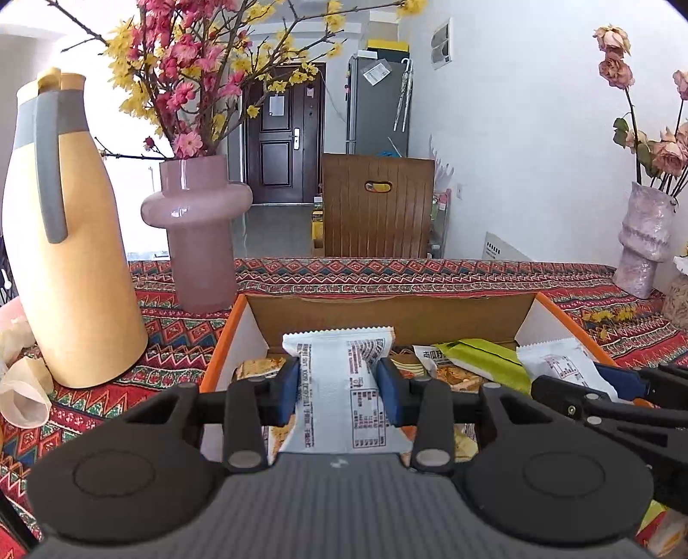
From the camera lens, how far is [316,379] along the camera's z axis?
135 millimetres

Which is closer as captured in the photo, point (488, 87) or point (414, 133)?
point (488, 87)

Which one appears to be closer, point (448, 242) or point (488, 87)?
point (488, 87)

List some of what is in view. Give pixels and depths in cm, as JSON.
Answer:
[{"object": "white snack packet", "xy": [340, 379], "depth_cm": 13.5}, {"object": "yellow thermos jug", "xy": [65, 241], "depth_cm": 19.5}, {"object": "open cardboard box", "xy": [387, 312], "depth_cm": 31.7}, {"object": "green packet", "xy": [486, 355], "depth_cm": 27.4}]

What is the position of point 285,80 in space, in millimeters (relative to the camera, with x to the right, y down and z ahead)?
(-99, -373, 490)

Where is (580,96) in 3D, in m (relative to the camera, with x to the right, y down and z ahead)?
(0.793, -0.629, 0.693)

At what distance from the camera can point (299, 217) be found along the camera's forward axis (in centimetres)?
387.7

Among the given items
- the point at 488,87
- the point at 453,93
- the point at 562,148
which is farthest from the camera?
the point at 453,93

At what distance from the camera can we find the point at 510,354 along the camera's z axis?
0.27 meters

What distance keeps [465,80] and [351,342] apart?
195.5cm

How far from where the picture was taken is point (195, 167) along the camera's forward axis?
13.00 inches

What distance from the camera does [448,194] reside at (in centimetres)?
193.7

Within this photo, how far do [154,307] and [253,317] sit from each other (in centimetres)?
20.5

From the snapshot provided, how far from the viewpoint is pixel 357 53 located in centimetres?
237.2

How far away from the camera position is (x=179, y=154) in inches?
11.38

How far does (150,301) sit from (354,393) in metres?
0.41

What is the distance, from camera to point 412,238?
3.678ft

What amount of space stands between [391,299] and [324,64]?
452.2cm
